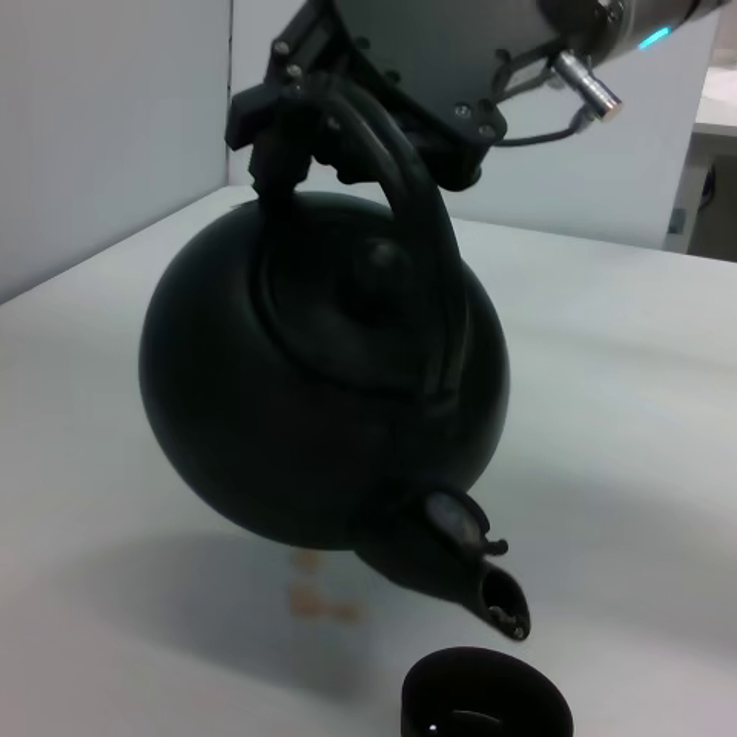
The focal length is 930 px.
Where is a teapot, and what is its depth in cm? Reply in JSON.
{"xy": [306, 399], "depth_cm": 26.9}
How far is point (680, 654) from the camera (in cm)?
35.2
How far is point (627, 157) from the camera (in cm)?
77.3
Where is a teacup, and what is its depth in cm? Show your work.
Pixel: (485, 711)
Edges: (401, 691), (559, 691)
Apparent size = 559 - 401 = 158 px
True size ≈ 5.0 cm
Depth = focal length × true size / apparent size = 930 × 5.0 / 158 = 29.4 cm
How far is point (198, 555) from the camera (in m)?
0.391
